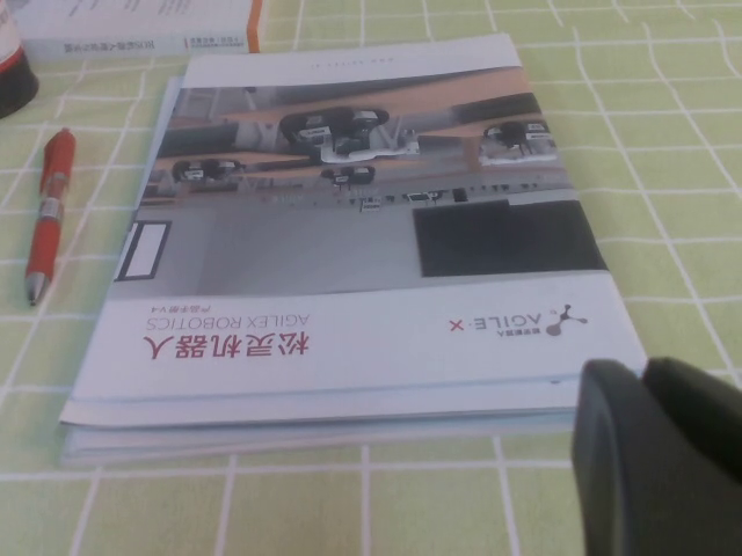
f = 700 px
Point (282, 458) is 0.0 cm above the table.
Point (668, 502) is 14.3 cm above the table.
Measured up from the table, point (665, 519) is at 14.3 cm.
